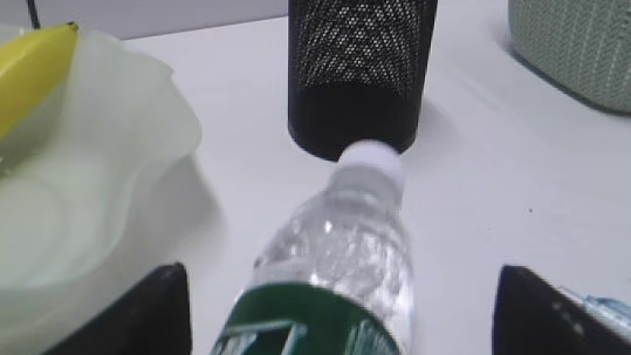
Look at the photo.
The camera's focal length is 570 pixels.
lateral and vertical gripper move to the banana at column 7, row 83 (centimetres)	left by 16, up by 1
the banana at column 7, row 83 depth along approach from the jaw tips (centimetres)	17
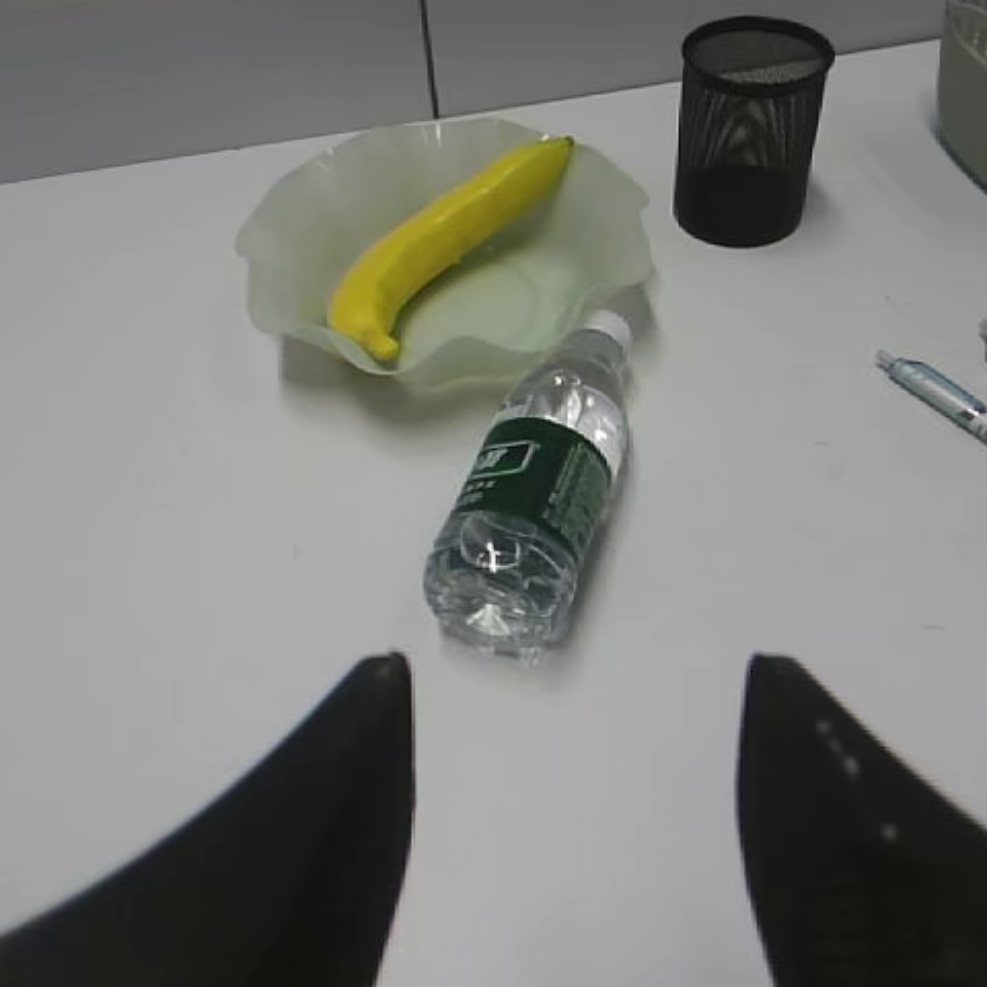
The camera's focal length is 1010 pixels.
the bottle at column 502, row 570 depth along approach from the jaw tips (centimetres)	24
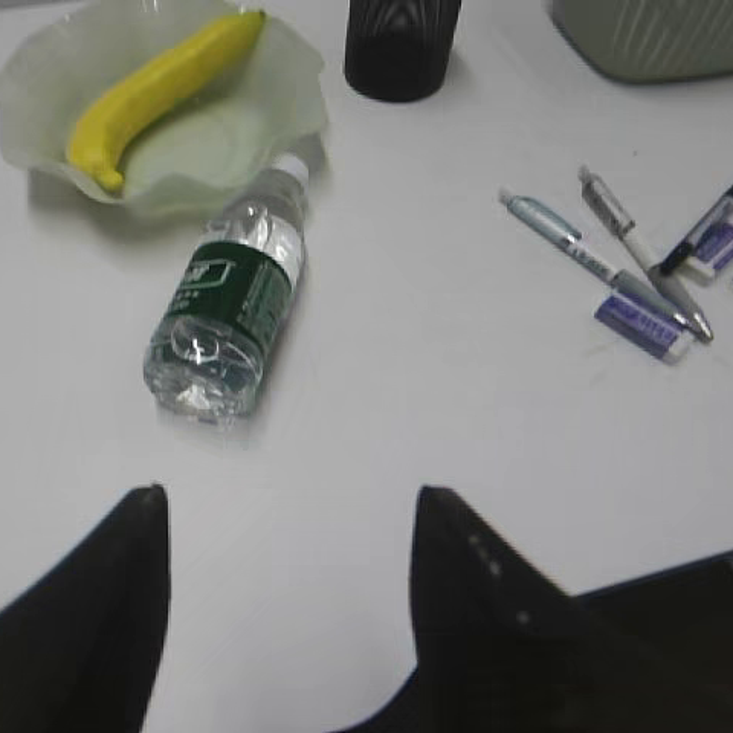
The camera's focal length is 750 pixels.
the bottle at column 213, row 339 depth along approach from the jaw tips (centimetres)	24
